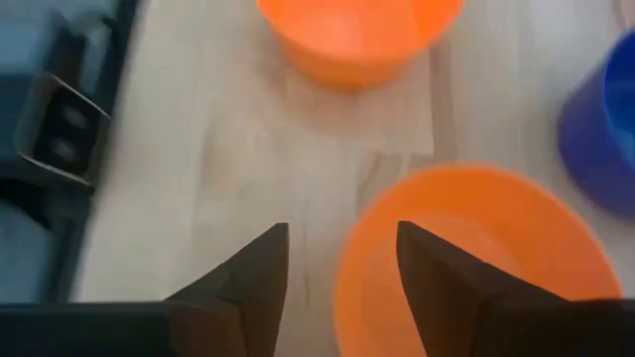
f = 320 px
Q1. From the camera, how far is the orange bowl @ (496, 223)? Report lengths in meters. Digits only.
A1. 0.167

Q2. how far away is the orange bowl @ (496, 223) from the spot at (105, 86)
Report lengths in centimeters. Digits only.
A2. 23.9

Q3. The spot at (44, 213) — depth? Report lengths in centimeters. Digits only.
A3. 17.5

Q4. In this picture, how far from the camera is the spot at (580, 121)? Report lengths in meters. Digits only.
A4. 0.171

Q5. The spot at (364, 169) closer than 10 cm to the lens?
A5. No.

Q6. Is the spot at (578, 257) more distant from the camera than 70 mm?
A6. Yes.

